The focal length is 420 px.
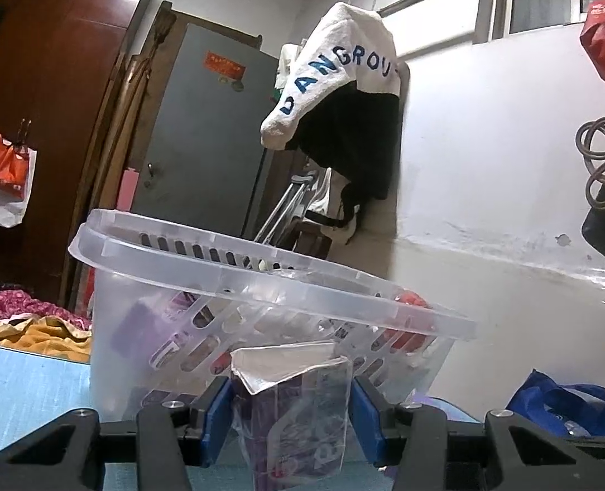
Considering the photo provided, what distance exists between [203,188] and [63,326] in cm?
179.7

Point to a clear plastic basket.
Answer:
[235, 275]

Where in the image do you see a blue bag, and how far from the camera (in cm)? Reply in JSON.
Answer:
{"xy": [564, 404], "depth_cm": 66.0}

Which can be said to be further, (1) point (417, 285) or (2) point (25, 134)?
(2) point (25, 134)

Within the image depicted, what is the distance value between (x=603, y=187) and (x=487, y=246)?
0.469 meters

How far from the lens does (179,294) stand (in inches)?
7.99

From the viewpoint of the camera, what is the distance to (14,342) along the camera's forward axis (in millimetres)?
805

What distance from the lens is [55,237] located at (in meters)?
2.013

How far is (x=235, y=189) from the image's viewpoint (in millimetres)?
2780

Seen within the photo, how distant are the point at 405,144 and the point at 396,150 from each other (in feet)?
0.141

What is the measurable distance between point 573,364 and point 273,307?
778 millimetres

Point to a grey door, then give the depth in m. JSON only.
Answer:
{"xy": [201, 130], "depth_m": 2.599}

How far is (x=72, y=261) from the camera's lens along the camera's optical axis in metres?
2.182

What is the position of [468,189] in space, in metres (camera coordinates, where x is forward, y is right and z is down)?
(1.114, 0.469, -0.167)

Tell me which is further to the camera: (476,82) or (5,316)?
(476,82)

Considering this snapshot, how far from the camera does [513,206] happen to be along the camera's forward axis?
37.67 inches

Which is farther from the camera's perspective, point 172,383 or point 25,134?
point 25,134

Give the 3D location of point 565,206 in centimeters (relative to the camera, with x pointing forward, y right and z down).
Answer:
(81.8, 60.2, -10.5)

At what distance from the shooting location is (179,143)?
2.552m

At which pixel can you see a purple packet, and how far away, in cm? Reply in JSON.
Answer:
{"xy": [302, 432], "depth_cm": 13.1}

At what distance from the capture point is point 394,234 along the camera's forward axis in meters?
1.366
